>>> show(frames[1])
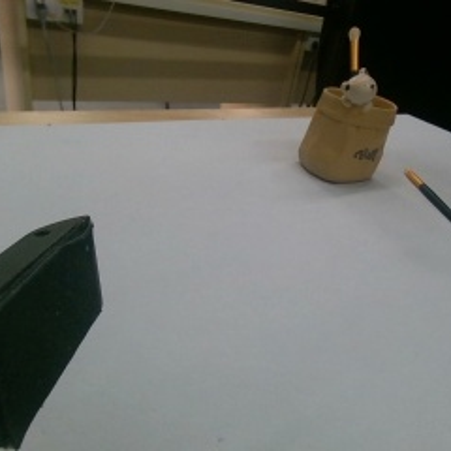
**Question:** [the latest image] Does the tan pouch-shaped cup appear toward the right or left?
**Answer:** right

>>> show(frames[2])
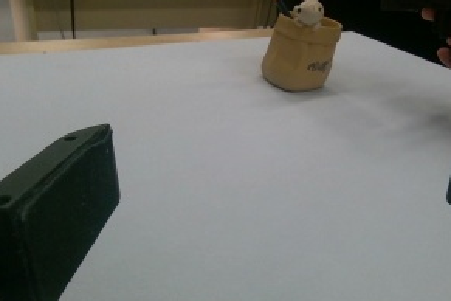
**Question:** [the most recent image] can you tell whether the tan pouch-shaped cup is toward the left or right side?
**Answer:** right

